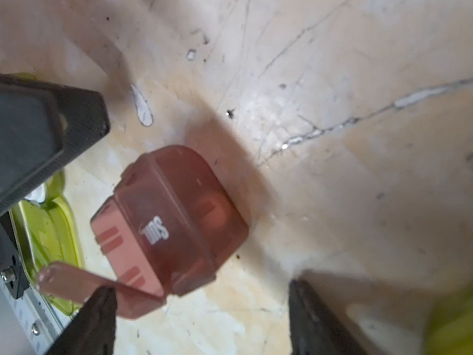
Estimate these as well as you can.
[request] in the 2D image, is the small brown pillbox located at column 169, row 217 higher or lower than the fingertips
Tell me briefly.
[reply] In the 2D image, the small brown pillbox located at column 169, row 217 appears higher than the fingertips.
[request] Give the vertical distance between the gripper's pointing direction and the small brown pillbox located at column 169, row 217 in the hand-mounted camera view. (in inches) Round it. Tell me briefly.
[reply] Around 1 inch up, I think.
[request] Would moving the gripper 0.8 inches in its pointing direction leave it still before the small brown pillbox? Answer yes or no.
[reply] no
